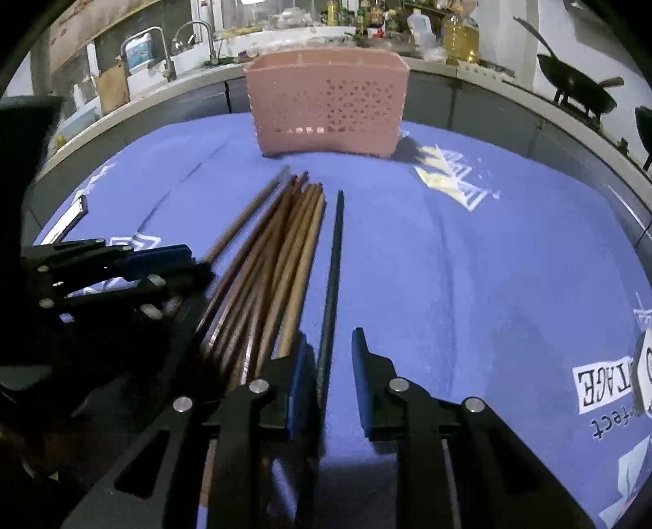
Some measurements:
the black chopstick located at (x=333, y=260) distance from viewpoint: 16.1 cm
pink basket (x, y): (x=326, y=101)
